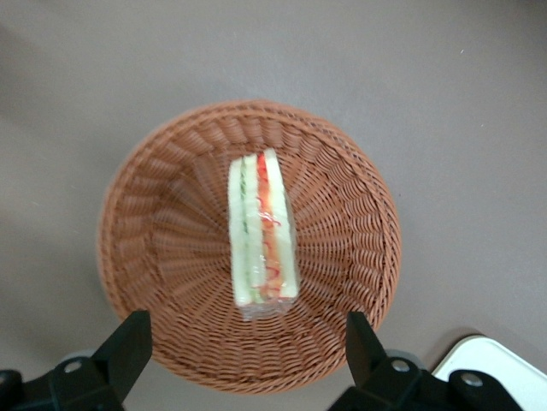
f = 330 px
Question: does the sandwich near column 260, row 231 sit closer to the lens than the basket near column 172, row 258 does
Return JSON.
Answer: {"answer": true}

Question: Quick one: depth of the tray near column 495, row 364, in mm? No need to be exact. Return JSON.
Answer: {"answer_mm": 393}

Question: Tell me which of the surface at column 20, row 377 and the surface at column 527, row 141 sits nearer to the lens. Return JSON.
Answer: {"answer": "surface at column 20, row 377"}

Question: For this image, determine the depth of the surface at column 297, row 93. (in mm) No need to be exact. Return JSON.
Answer: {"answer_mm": 349}

Question: Compute the depth of the surface at column 23, row 292 in camera coordinates. (in mm) No need to be exact. Return JSON.
Answer: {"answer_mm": 382}

